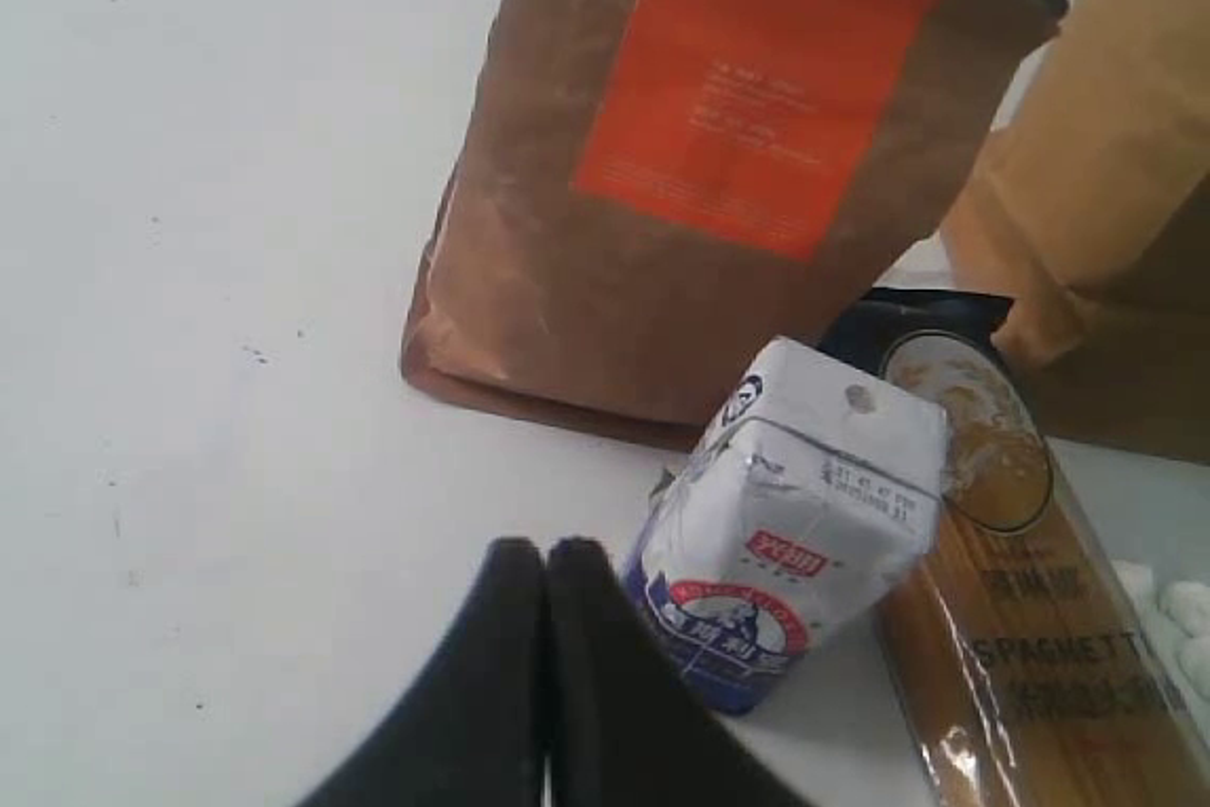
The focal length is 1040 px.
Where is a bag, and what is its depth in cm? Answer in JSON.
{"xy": [742, 83], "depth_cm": 24.8}
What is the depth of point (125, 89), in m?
0.384
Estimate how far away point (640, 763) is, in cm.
7.3
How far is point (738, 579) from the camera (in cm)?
23.7
